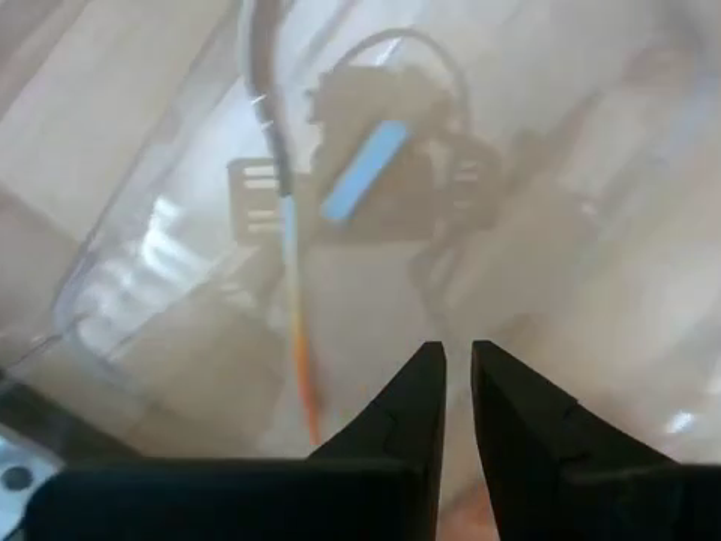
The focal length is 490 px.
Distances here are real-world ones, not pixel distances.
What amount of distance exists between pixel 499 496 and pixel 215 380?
0.454 ft

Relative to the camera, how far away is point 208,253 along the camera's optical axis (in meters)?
0.177

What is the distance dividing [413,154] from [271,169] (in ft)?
0.160

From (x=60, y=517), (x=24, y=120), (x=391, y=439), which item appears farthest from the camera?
(x=24, y=120)

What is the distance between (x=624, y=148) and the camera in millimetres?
169

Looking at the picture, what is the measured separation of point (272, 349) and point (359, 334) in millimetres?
34

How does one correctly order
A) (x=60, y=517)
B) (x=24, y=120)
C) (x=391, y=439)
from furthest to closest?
(x=24, y=120) > (x=391, y=439) > (x=60, y=517)

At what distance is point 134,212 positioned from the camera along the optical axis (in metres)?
0.172

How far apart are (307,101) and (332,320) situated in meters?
0.079

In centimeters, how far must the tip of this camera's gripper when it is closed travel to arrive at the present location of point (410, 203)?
7.9

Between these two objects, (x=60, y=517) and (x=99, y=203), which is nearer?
(x=60, y=517)

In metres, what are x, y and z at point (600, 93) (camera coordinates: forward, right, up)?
(0.163, 0.084, 0.062)

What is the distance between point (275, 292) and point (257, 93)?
0.224 feet

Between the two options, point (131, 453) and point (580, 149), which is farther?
point (131, 453)

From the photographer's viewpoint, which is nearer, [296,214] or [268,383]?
[296,214]

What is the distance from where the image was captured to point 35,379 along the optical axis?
0.191 meters

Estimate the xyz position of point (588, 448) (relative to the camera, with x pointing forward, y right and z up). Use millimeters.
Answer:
(58, 28, -22)

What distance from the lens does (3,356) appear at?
0.616ft

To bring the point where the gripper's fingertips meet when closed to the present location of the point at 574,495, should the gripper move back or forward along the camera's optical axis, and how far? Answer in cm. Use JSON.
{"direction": "back", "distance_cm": 5.6}

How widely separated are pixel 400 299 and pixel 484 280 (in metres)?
0.033

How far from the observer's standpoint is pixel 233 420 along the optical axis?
0.199 metres

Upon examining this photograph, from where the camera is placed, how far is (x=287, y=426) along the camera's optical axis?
20.1 cm

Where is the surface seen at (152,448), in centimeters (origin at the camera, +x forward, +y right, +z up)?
(20.2, -8.3, -7.1)

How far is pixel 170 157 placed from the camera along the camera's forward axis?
0.547 ft

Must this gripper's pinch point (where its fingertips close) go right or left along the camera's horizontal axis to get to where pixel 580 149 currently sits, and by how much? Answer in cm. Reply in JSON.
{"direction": "right", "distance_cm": 5.8}

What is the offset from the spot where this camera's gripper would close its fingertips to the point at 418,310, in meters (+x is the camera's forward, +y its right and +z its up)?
(0.078, 0.001, 0.005)

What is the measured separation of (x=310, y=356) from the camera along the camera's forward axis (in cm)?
19.1
